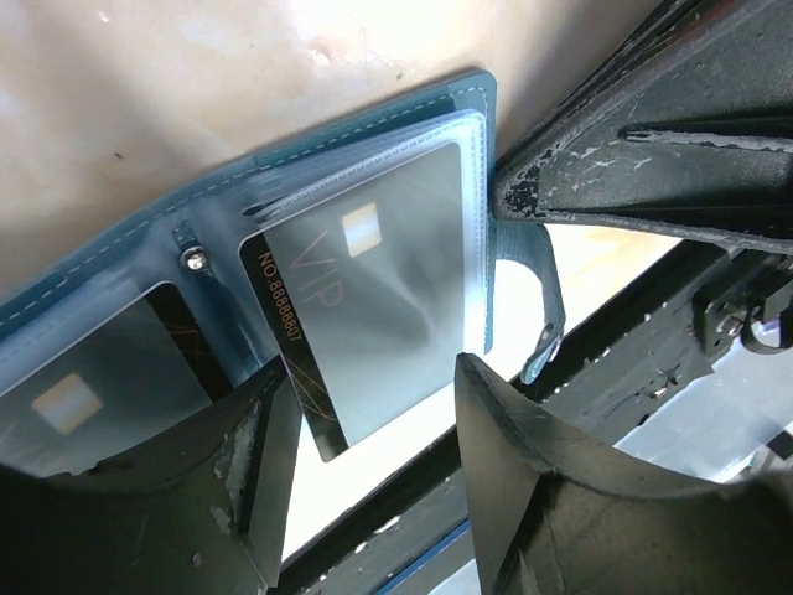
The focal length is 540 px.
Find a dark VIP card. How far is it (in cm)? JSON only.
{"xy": [353, 265], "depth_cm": 13.4}
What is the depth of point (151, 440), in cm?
8.4
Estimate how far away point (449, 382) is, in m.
0.19
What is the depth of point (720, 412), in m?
0.44
